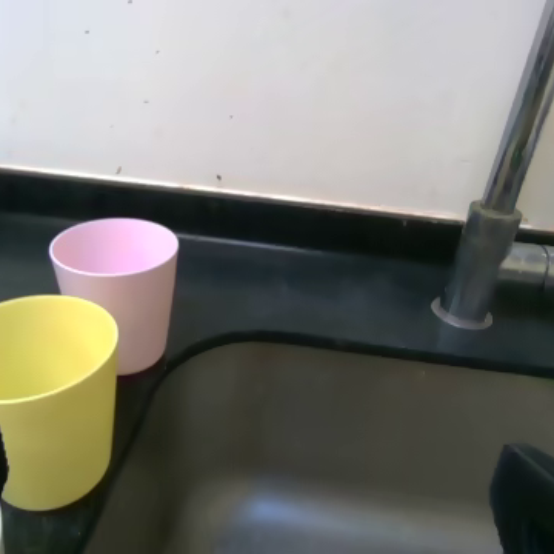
To switch this shot from landscape to portrait, suppose you rotate it a quarter turn to the right, clockwise. Would the yellow cup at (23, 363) then sit above or below the faucet?
Above

If the yellow cup shifted slightly left in the frame, would the horizontal distance between the yellow cup and the faucet shrink?
No

If a scanner read this picture from top to bottom, which of the faucet or the yellow cup would get scanned last?
The yellow cup

